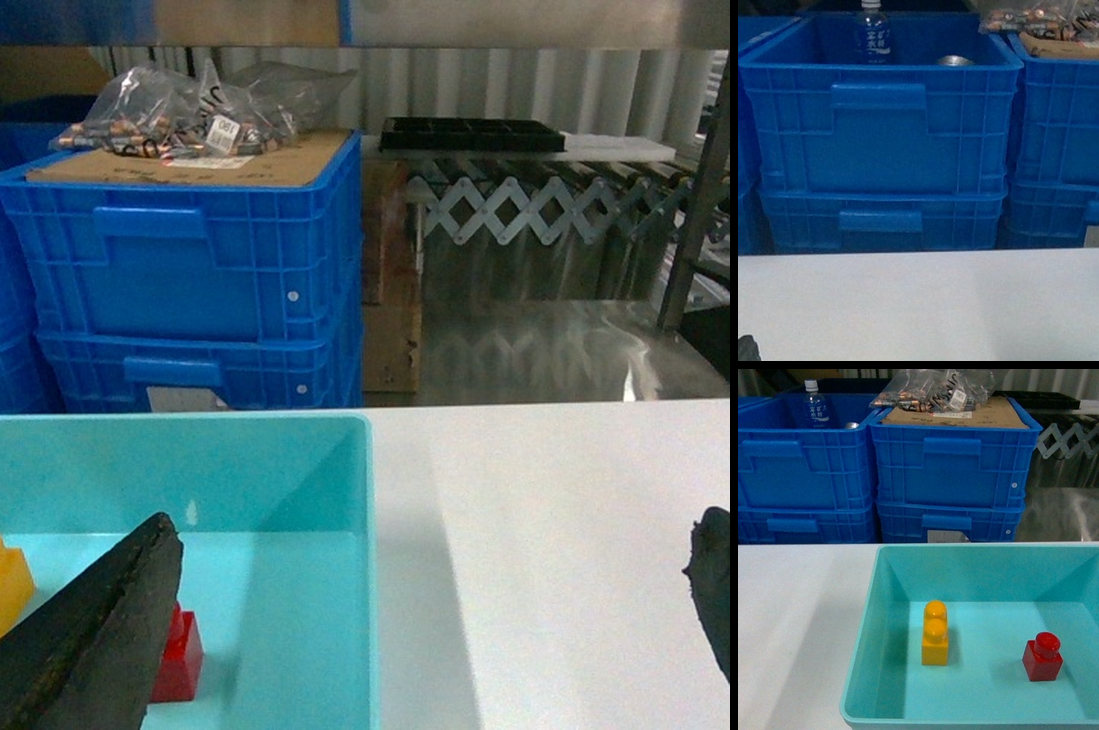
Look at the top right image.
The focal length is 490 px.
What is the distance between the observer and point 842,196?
2.013 feet

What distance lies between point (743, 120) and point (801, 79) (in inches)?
3.77

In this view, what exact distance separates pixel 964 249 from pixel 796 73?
30.3 centimetres

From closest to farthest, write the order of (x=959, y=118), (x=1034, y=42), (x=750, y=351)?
1. (x=750, y=351)
2. (x=959, y=118)
3. (x=1034, y=42)

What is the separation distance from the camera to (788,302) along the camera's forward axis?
0.503 m

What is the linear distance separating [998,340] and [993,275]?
0.103m

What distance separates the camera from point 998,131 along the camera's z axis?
1.927 ft

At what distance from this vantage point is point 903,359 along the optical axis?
429mm

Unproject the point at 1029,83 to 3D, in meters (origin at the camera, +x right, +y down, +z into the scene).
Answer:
(0.132, -0.114, 0.599)

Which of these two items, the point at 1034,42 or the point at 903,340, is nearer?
the point at 903,340

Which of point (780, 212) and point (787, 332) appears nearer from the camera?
point (787, 332)

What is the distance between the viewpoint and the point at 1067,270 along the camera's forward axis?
21.76 inches

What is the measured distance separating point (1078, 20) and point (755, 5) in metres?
0.924

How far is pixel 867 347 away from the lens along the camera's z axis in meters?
0.444

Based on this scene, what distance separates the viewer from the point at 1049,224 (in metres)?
0.673

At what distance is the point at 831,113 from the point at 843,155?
5.5 cm

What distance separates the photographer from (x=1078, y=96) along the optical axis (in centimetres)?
60.0

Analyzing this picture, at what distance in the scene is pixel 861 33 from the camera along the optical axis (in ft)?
2.797

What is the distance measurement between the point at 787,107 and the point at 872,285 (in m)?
0.224

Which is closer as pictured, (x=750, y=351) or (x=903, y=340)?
(x=750, y=351)

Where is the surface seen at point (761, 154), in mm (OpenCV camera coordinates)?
(-190, -31, 602)

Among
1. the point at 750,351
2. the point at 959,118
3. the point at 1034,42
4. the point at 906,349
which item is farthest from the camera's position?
the point at 1034,42

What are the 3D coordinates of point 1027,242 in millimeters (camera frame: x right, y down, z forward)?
(155, 89, 688)
